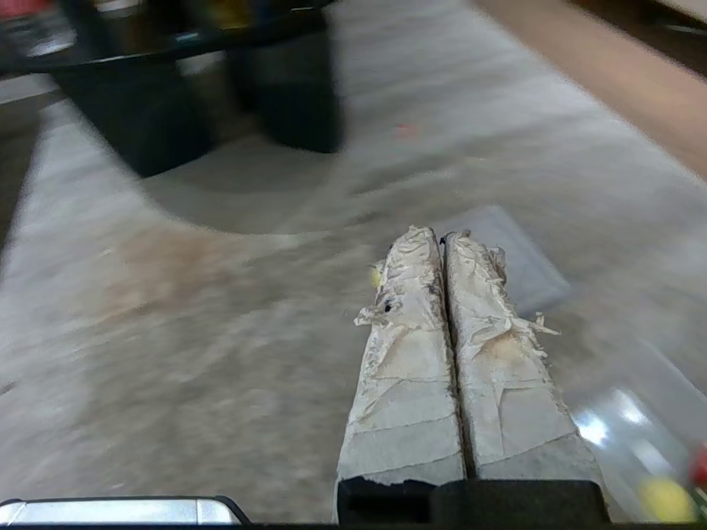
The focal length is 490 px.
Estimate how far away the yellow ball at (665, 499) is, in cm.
57.8
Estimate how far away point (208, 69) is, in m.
1.640
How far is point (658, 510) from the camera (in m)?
0.593
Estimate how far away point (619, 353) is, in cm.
80.2
